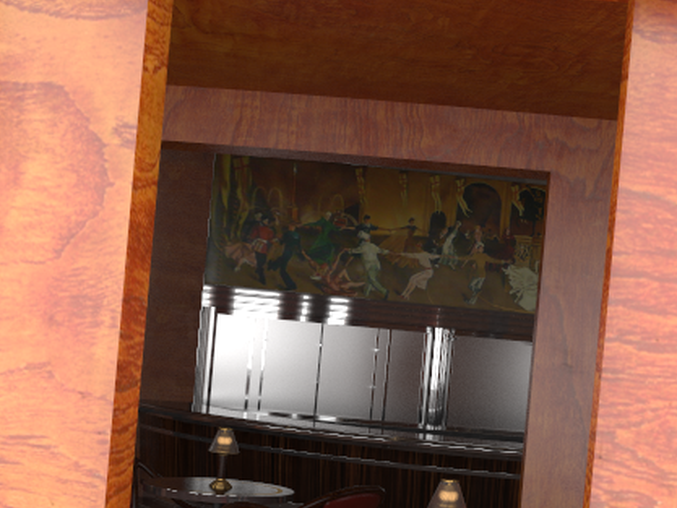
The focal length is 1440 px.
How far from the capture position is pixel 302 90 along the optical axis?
5123mm

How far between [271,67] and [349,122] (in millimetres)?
519

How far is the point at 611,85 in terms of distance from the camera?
14.6 ft

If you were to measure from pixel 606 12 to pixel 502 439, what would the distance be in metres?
11.0

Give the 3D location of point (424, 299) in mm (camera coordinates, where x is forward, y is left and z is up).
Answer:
(14545, -872, -461)

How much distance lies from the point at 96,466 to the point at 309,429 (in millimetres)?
9259

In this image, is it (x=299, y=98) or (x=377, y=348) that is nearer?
(x=299, y=98)

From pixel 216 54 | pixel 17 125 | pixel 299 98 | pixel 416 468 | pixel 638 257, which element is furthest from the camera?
pixel 416 468

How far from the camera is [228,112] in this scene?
527 centimetres

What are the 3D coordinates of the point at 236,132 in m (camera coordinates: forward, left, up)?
(5.26, 0.36, 0.43)

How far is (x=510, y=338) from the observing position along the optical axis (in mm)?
14774

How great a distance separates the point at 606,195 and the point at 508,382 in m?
9.86

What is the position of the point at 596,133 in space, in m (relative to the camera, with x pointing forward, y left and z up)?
(5.08, -0.91, 0.42)

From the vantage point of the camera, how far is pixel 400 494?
1175 cm

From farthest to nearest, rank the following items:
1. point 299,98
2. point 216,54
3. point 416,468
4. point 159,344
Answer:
1. point 159,344
2. point 416,468
3. point 299,98
4. point 216,54

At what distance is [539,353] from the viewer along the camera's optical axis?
16.5ft

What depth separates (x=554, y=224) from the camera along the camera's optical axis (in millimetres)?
5071

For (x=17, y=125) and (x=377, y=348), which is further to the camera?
(x=377, y=348)

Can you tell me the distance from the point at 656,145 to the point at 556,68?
1716mm

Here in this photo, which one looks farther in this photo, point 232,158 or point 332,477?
point 232,158

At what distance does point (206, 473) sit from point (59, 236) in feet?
33.7

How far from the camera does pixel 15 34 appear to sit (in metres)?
2.78

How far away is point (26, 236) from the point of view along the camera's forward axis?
2751 mm
